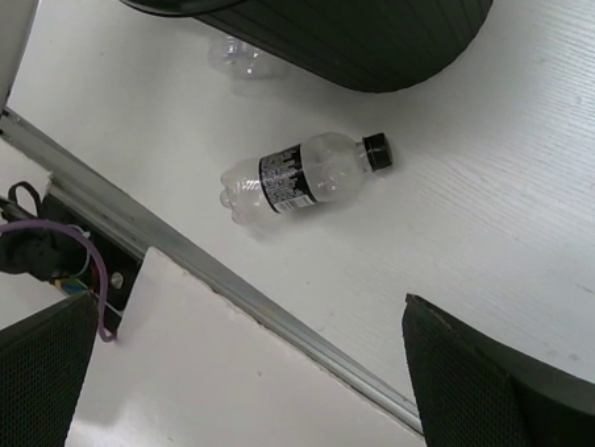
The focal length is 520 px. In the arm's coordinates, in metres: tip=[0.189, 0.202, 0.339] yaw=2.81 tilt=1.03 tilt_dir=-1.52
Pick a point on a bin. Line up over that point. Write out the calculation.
Bin: pixel (370, 4)
Going straight down, the gripper lands at: (466, 276)
Error right in the picture ~ -0.017 m
Error up in the picture ~ 0.156 m
Picture right, in the arm's axes = (cos(yaw), sin(yaw)) = (cos(2.81), sin(2.81)) = (-0.946, 0.326)
Picture up, in the arm's axes = (-sin(yaw), cos(yaw)) = (-0.326, -0.946)
Move = error right * picture right + error up * picture up = -0.017 * (-0.946, 0.326) + 0.156 * (-0.326, -0.946) = (-0.035, -0.153) m
Goal = tip + move = (0.189, 0.202) + (-0.035, -0.153) = (0.154, 0.049) m
Distance to move = sqrt((-0.035)**2 + (-0.153)**2) = 0.157 m
Lined up already (within 0.02 m)? 0.157 >= 0.02, so no
